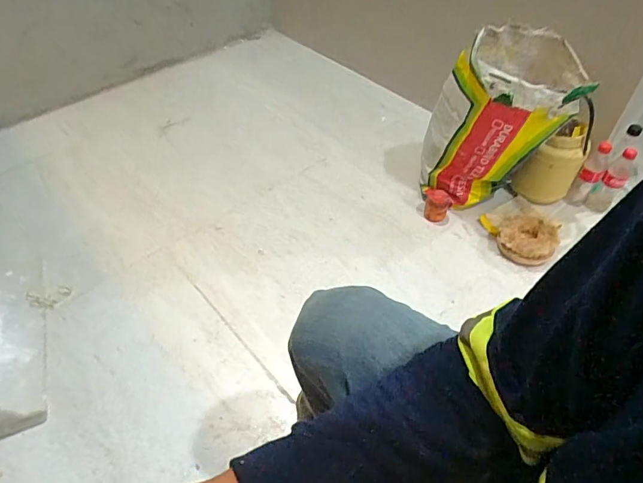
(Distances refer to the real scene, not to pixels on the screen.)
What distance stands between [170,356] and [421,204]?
2.461ft

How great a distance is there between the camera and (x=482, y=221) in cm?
122.1

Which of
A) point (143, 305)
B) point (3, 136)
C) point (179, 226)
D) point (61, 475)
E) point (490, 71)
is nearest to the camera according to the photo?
point (61, 475)

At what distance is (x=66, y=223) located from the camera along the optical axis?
121.0 cm

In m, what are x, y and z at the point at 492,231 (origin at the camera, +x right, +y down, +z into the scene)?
(0.463, -0.027, 1.206)

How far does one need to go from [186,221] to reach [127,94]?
24.99 inches

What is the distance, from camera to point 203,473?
31.46 inches

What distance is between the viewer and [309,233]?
1.190 m

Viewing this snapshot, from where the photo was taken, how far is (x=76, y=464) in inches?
32.05

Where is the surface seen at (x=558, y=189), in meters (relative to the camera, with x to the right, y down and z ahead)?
(0.652, -0.142, 1.224)

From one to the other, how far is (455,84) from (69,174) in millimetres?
1114

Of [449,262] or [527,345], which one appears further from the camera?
[449,262]

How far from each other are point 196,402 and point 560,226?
3.153 feet

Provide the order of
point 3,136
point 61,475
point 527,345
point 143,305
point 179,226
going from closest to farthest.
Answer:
point 527,345 < point 61,475 < point 143,305 < point 179,226 < point 3,136

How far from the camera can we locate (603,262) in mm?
253

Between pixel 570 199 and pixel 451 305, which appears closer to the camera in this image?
pixel 451 305

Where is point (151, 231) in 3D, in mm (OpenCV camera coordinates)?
(-454, -26, 1187)

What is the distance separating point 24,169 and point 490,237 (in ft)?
4.589

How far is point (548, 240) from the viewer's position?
1078 millimetres

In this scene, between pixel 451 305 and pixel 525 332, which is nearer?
pixel 525 332

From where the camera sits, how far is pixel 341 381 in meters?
0.414

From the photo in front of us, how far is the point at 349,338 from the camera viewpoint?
1.352ft

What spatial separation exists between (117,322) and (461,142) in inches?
35.65
